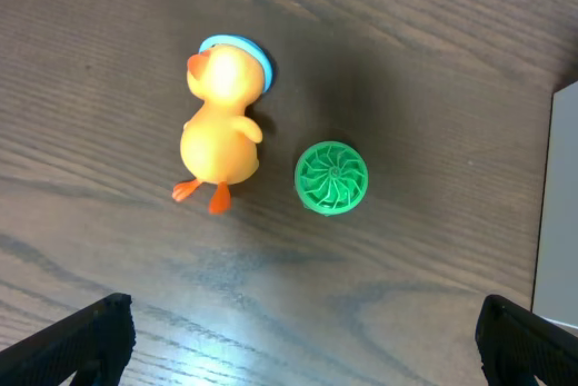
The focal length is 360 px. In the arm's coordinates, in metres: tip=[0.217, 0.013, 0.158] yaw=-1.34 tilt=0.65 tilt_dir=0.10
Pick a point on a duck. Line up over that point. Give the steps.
Duck: at (229, 70)
Going straight down, the gripper lands at: (275, 276)
Offset right in the image ≈ -0.035 m
Offset up in the image ≈ 0.134 m
Image right, in the arm's axes = (cos(yaw), sin(yaw)) = (cos(-1.34), sin(-1.34)) = (0.229, -0.973)
Image up, in the arm's axes = (-sin(yaw), cos(yaw)) = (0.973, 0.229)
Move = offset right × image right + offset up × image up = -0.035 × (0.229, -0.973) + 0.134 × (0.973, 0.229) = (0.122, 0.065) m
Goal = tip + move = (0.217, 0.013) + (0.122, 0.065) = (0.339, 0.078) m
Distance to move = √(0.122² + 0.065²) = 0.138 m
Lined up before moving (within 0.02 m)? 0.138 ≥ 0.02, so no
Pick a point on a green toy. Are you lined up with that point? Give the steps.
Green toy: at (331, 168)
Going straight down, the gripper lands at: (275, 276)
Offset right in the image ≈ 0.035 m
Offset up in the image ≈ 0.074 m
Image right, in the arm's axes = (cos(yaw), sin(yaw)) = (cos(-1.34), sin(-1.34)) = (0.229, -0.973)
Image up, in the arm's axes = (-sin(yaw), cos(yaw)) = (0.973, 0.229)
Move = offset right × image right + offset up × image up = 0.035 × (0.229, -0.973) + 0.074 × (0.973, 0.229) = (0.080, -0.017) m
Goal = tip + move = (0.217, 0.013) + (0.080, -0.017) = (0.297, -0.004) m
Distance to move = √(0.080² + (-0.017)²) = 0.082 m
Lined up (within 0.02 m)? 0.082 ≥ 0.02, so no
